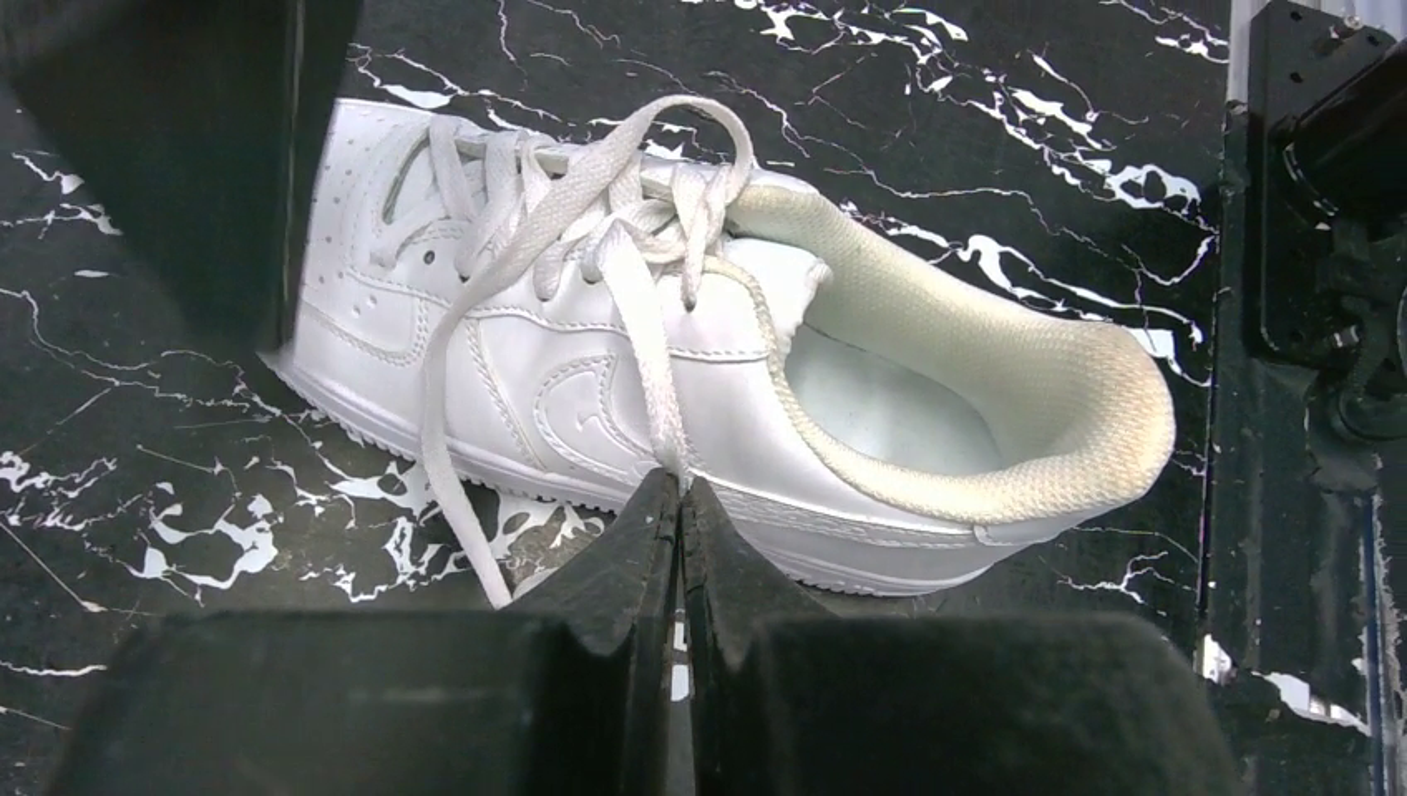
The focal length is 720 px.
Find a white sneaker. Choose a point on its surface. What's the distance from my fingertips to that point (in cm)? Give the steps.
Where the fingertips would meet: at (679, 490), depth: about 14.9 cm
White sneaker: at (593, 314), depth: about 17.2 cm
Ahead = object depth - fingertip depth = 17.2 - 14.9 = 2.3 cm
Right of the fingertips: about -2.1 cm
Down from the fingertips: about -3.9 cm
Straight-line distance = sqrt(ahead^2 + right^2 + down^2) = sqrt(2.3^2 + (-2.1)^2 + (-3.9)^2) = 5.0 cm
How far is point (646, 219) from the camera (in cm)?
16.7
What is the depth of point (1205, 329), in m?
0.294
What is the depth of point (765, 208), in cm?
16.4
